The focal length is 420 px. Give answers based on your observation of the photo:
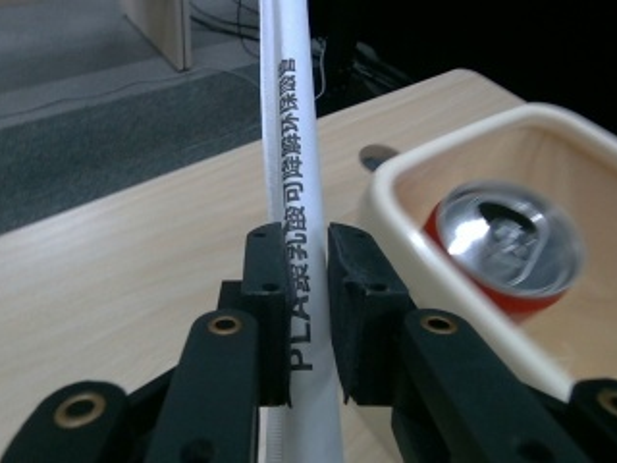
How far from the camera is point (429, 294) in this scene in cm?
15.7

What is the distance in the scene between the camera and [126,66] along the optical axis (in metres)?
1.583

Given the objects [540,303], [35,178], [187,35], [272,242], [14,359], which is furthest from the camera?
[187,35]

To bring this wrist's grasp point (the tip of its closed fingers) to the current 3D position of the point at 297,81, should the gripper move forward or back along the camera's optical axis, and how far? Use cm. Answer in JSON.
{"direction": "forward", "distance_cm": 2.6}

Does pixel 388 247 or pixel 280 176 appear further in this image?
pixel 388 247

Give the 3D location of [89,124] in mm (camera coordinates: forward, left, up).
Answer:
(1338, 732, 358)

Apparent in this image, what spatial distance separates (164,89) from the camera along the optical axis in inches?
60.06

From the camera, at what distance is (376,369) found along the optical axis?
0.267 feet

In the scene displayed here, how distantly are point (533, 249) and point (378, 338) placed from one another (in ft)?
0.366

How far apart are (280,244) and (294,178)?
28mm

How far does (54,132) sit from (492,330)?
4.897 ft

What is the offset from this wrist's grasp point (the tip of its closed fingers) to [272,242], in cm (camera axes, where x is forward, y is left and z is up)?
(-1.7, 0.8, 0.5)

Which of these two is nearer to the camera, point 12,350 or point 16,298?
point 12,350

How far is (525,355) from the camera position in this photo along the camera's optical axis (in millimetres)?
130

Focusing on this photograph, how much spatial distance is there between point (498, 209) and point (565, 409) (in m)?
0.121

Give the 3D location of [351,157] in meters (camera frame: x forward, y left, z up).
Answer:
(0.424, -0.042, 0.074)

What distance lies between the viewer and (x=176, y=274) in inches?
11.92

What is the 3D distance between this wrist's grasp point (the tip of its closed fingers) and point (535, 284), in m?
0.090

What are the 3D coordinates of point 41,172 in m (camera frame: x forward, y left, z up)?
(1.172, 0.791, 0.175)

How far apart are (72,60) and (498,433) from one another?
190.3 centimetres

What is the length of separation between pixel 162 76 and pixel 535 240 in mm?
1666

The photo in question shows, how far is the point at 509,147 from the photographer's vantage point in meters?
0.252

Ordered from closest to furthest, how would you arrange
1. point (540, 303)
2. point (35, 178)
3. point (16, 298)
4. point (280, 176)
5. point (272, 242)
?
1. point (272, 242)
2. point (280, 176)
3. point (540, 303)
4. point (16, 298)
5. point (35, 178)

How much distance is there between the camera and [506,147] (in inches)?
9.86

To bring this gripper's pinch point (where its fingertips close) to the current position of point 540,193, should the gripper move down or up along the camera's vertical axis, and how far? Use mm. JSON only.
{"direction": "up", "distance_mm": 31}

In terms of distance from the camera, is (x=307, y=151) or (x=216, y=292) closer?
(x=307, y=151)

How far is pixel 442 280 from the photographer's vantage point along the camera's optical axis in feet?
0.497
